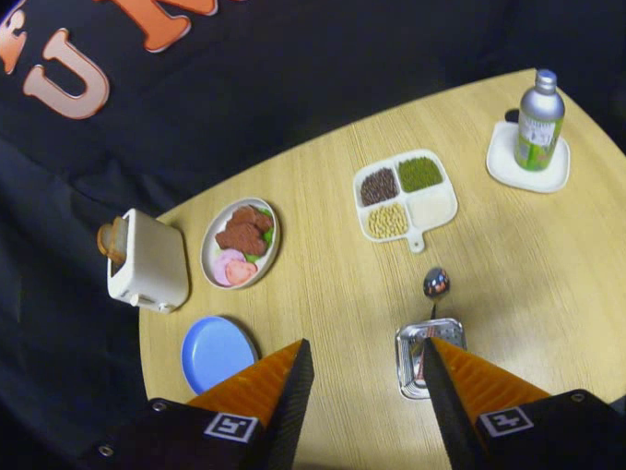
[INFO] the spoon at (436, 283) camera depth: 38.3 cm
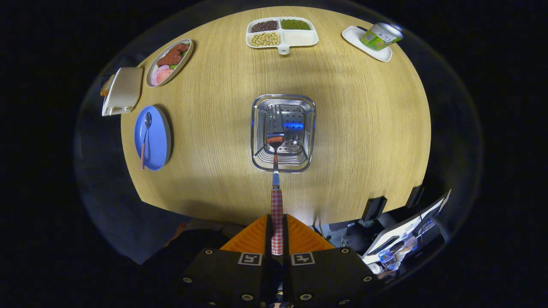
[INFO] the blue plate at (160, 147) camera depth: 29.1 cm
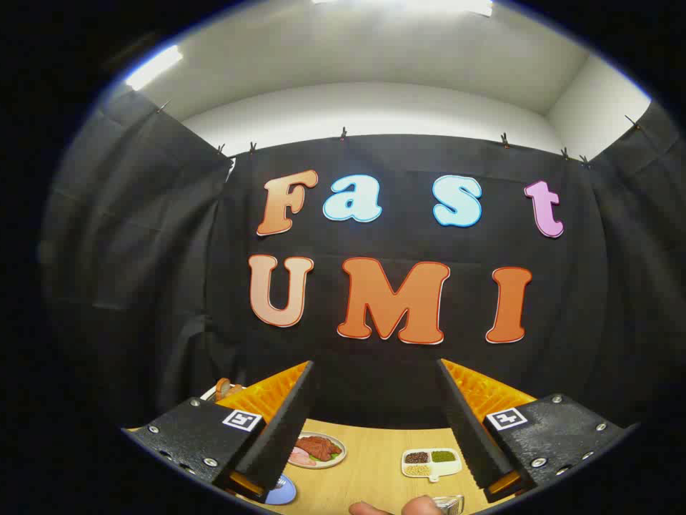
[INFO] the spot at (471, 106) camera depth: 87.2 cm
